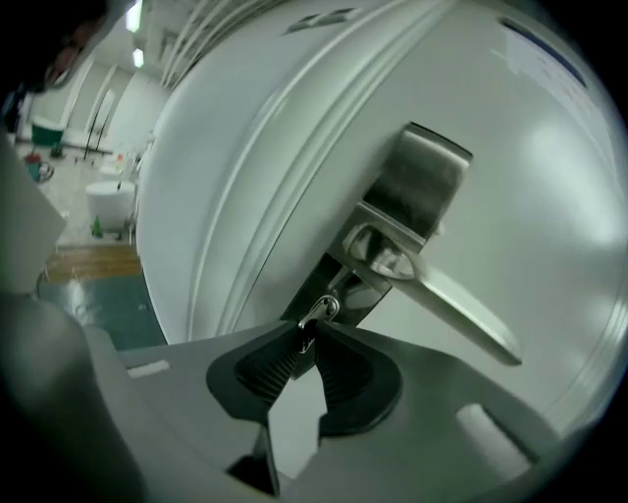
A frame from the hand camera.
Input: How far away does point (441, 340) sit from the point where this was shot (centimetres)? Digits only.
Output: 10.2
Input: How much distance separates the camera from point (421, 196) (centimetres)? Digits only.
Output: 9.8
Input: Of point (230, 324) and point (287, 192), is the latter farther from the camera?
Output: No.
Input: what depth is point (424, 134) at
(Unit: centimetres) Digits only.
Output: 9.5
